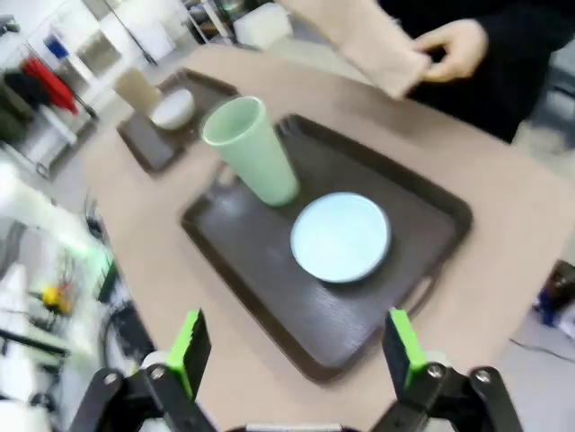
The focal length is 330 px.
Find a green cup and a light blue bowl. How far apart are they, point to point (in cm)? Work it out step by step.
Green cup: at (238, 144), depth ≈ 37.6 cm
Light blue bowl: at (342, 231), depth ≈ 38.8 cm
Difference in the image plane ≈ 16.2 cm
Depth difference = 38.8 - 37.6 = 1.2 cm
Distance = √(difference in the image plane² + depth difference²) = √(16.2² + 1.2²) = 16.2 cm
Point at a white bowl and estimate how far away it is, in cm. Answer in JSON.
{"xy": [174, 112], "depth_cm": 70.1}
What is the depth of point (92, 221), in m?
0.895
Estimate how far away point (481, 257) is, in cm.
35.3
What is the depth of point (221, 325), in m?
0.439
